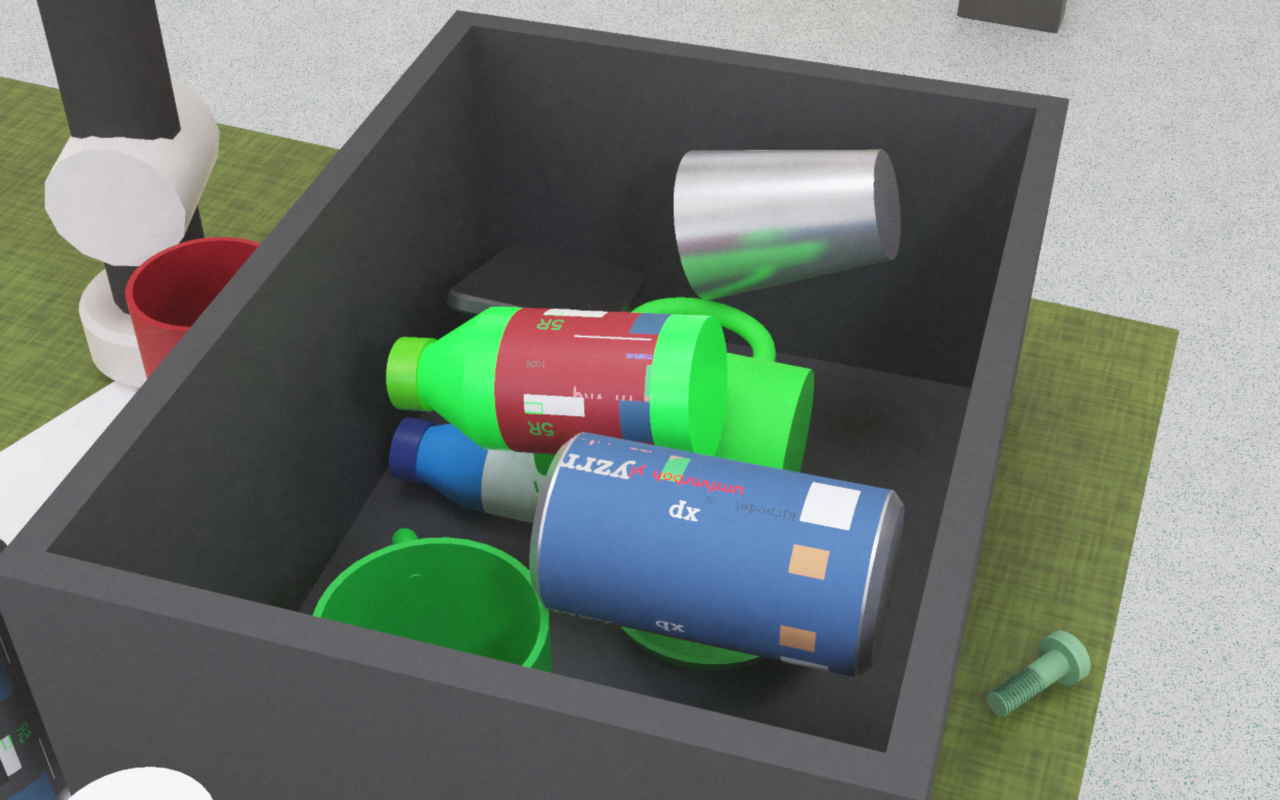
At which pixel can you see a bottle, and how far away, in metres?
(569, 378), 0.620 metres

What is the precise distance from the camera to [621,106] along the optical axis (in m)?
0.80

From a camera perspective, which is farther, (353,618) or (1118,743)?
(1118,743)

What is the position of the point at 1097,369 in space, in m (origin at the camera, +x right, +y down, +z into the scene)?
(0.243, -0.016, 0.862)

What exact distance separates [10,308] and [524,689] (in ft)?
1.79

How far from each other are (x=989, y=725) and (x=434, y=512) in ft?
0.90

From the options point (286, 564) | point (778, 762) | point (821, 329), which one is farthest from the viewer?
point (821, 329)

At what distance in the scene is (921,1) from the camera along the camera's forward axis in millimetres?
2540

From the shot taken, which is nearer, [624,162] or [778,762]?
[778,762]

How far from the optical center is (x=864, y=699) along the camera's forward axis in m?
0.69

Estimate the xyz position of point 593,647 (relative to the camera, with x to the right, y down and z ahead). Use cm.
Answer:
(-2.0, 10.8, 71.1)

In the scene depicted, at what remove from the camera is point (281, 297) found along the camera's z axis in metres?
0.65

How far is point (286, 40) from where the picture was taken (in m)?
2.45

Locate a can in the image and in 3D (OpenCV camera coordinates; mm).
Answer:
(717,552), at (26, 51, 546)

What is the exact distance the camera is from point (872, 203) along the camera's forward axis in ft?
2.26

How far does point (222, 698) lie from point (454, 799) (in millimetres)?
81

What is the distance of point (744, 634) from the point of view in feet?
1.82

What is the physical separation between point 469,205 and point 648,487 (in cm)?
32.3

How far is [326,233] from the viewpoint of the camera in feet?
2.23
